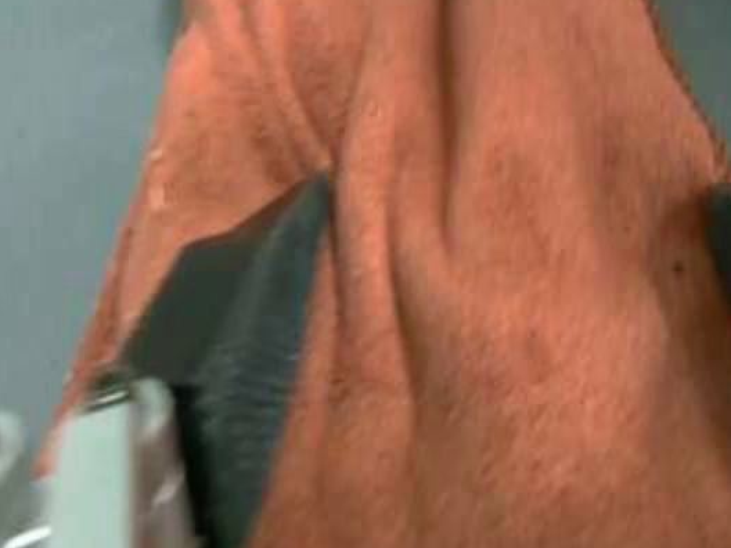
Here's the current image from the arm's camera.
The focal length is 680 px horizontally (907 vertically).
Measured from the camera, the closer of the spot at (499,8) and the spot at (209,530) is the spot at (209,530).
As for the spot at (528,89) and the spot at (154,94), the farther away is the spot at (154,94).
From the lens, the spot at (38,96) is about seventeen centimetres away.
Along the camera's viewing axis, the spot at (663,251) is eleven centimetres out.
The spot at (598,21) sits fourteen centimetres from the camera.
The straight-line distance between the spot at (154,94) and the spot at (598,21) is ten centimetres.
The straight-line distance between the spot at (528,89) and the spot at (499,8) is two centimetres.
